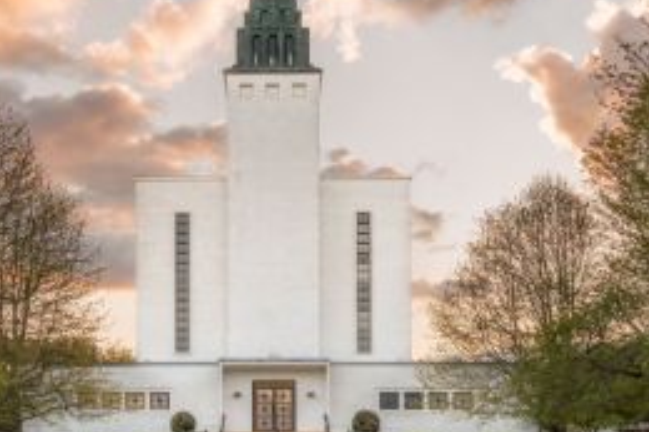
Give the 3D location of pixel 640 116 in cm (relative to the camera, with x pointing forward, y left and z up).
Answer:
(2533, -586, 186)

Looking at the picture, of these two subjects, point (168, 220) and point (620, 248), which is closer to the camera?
point (620, 248)

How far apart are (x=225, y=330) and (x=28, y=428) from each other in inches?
412

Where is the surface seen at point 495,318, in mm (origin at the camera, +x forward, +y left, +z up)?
(46318, -5754, -3426)

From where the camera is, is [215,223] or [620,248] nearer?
[620,248]

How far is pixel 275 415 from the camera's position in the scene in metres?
64.3

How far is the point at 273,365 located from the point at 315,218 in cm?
768

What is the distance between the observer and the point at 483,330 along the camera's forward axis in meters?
46.2

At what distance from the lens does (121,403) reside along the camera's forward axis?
2557 inches

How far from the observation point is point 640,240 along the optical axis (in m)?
27.8

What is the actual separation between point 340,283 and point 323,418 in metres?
7.40

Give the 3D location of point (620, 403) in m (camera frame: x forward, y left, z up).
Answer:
(37.17, -7.93, -5.00)

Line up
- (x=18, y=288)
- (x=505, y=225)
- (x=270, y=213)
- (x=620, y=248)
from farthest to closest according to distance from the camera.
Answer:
(x=270, y=213), (x=505, y=225), (x=18, y=288), (x=620, y=248)

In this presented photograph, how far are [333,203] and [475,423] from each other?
1275 centimetres

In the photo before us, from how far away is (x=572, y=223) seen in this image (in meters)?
46.1

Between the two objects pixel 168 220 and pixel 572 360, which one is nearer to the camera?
pixel 572 360

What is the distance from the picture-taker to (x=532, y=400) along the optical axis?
39.0 metres

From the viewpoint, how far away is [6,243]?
37.5 meters

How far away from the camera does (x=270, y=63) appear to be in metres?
68.0

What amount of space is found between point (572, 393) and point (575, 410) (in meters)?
0.73

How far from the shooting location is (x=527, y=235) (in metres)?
47.1

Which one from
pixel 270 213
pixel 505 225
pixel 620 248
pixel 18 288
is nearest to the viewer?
pixel 620 248

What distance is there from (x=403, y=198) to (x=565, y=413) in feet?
104
